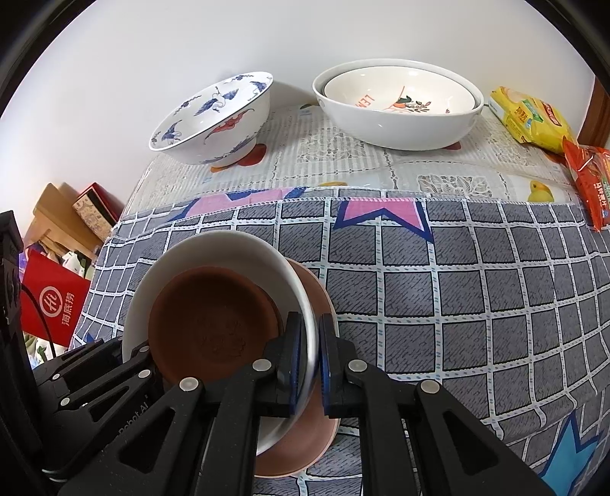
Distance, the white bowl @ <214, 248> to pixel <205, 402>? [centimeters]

9.3 cm.

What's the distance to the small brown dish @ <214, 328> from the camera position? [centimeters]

12.7 cm.

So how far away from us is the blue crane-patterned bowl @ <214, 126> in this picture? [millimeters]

188 mm.

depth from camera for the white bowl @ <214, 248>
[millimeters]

135 mm.

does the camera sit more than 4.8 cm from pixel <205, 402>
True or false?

True.

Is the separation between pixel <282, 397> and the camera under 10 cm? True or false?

True.

